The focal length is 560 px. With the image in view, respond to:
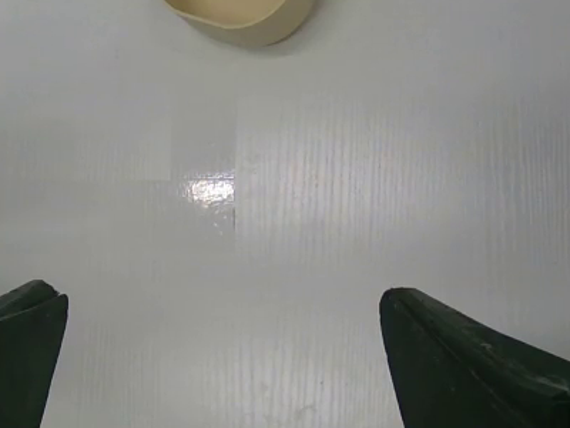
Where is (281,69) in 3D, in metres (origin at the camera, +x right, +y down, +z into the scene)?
(-0.003, -0.093, 0.362)

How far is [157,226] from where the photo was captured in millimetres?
380

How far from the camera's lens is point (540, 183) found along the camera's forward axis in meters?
0.31

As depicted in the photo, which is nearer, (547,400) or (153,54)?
(547,400)

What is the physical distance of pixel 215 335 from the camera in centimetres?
36.1

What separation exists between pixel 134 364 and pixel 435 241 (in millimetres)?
214

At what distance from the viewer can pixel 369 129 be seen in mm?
343

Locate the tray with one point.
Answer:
(205, 14)

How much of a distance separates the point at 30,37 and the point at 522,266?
1.259 feet

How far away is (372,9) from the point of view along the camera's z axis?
0.35 metres

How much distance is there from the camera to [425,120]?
0.33 metres

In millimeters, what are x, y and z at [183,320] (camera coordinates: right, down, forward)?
(-68, 71, 369)

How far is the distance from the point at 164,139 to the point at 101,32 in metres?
0.10

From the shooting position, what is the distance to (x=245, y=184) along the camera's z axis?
0.36 meters

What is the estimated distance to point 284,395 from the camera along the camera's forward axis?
1.134 feet

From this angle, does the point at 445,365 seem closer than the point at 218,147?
Yes

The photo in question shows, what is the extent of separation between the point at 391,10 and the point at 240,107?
0.11 metres

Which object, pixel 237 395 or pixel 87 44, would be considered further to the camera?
pixel 87 44
